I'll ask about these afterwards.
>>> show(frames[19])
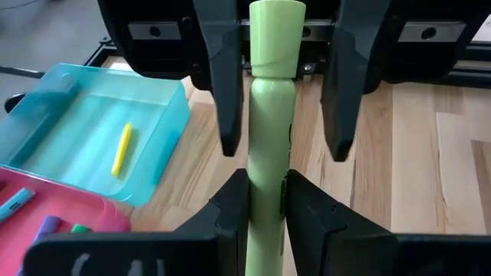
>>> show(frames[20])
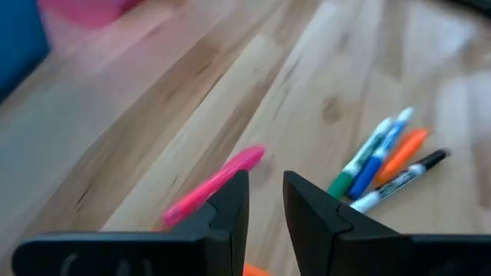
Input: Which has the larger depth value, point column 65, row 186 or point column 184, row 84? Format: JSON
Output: {"result": "point column 184, row 84"}
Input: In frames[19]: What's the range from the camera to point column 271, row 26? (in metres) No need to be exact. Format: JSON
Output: {"result_m": 0.08}
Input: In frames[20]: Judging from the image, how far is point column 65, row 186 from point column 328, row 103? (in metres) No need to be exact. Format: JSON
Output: {"result_m": 0.23}
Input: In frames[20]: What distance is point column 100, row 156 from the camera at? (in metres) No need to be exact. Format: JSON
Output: {"result_m": 0.17}
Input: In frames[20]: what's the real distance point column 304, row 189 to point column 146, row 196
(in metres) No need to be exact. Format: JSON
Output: {"result_m": 0.12}
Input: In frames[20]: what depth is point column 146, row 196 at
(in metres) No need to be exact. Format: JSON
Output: {"result_m": 0.17}
